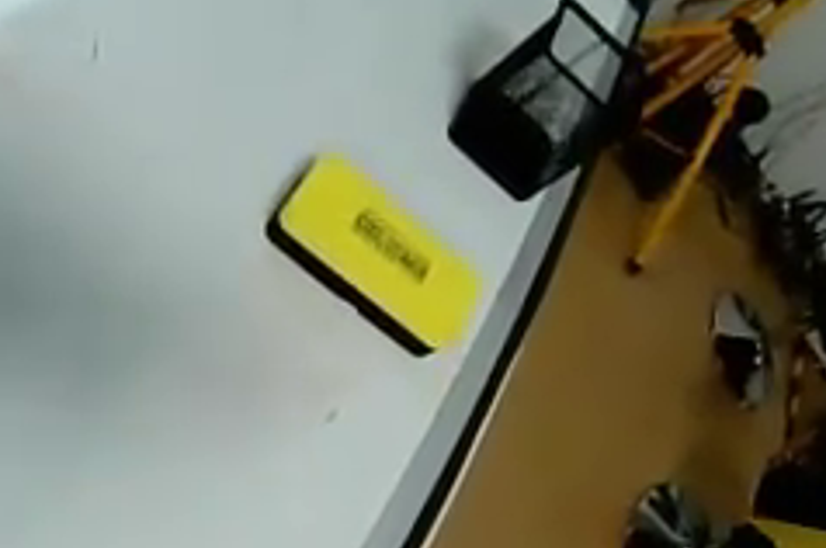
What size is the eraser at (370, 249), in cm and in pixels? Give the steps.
Real span ≈ 11.6 cm
Edge pixels: (290, 183), (467, 328)
Span in the image = √((467 - 290)² + (328 - 183)²) = 229 px
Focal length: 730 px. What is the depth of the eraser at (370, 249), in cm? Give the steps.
Distance = focal length · real span / span in the image = 730 · 11.6 / 229 = 37.0 cm
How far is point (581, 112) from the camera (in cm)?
41.4
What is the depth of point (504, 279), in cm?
43.2
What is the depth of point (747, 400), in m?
1.878
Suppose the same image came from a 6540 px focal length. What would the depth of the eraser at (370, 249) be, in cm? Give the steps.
Distance = focal length · real span / span in the image = 6540 · 11.6 / 229 = 331.3 cm
